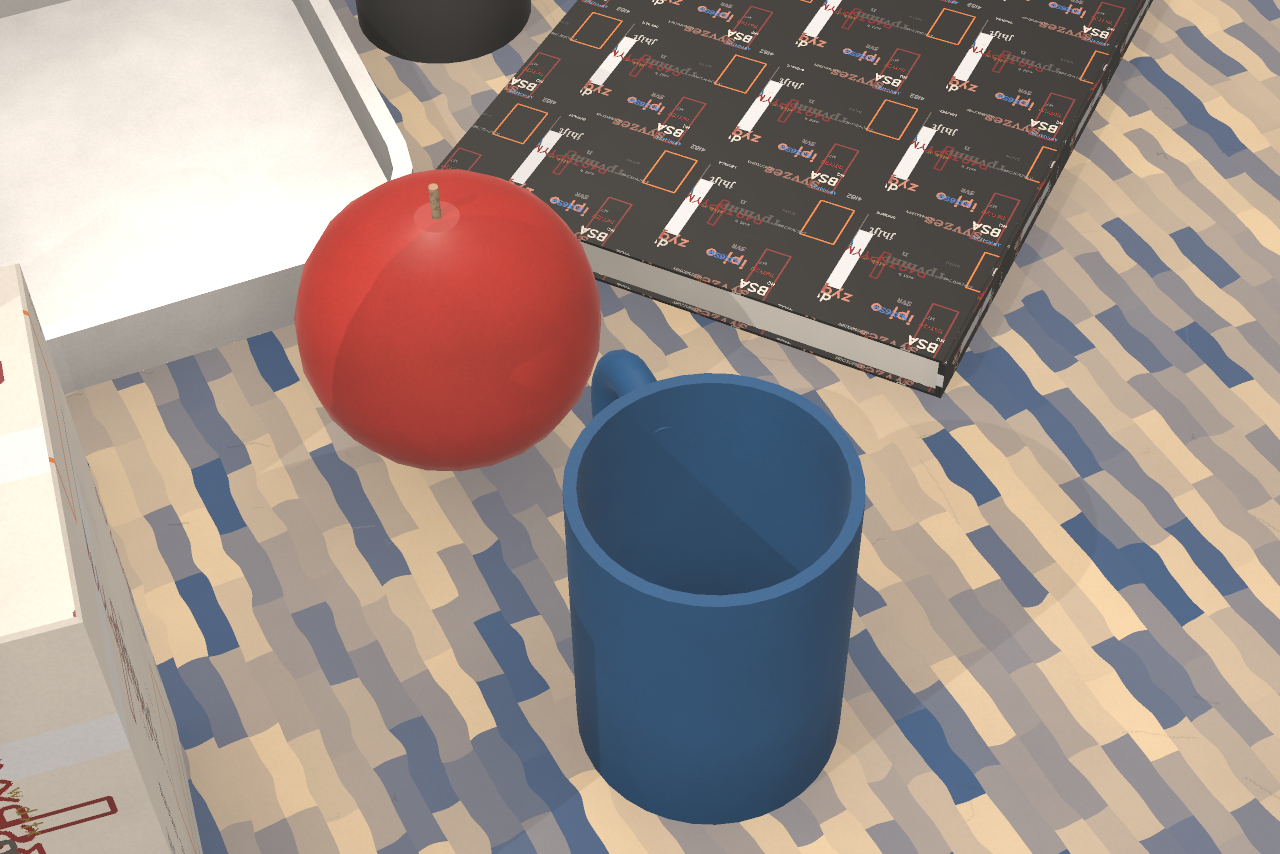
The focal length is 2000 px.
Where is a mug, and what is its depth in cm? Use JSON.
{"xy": [709, 524], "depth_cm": 49.3}
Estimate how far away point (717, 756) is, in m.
0.456
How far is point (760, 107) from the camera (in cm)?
63.1
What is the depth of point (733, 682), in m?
0.434
